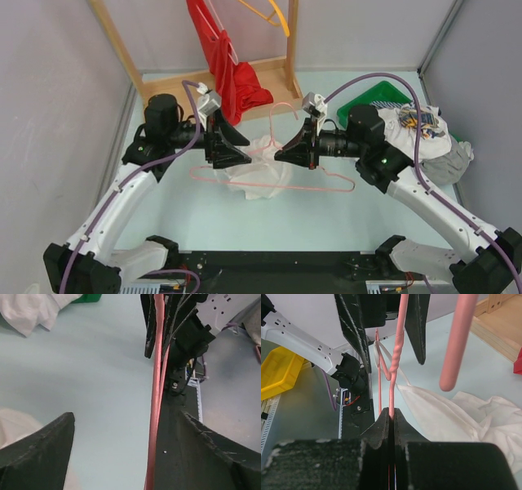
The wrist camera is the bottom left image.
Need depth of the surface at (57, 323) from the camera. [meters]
0.559 m.

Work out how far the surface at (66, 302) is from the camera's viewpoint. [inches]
21.5 in.

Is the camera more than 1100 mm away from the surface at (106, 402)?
No.

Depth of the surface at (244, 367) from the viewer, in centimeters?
76.6 cm.

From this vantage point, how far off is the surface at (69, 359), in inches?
20.5 in.

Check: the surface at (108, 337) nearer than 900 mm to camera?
Yes.

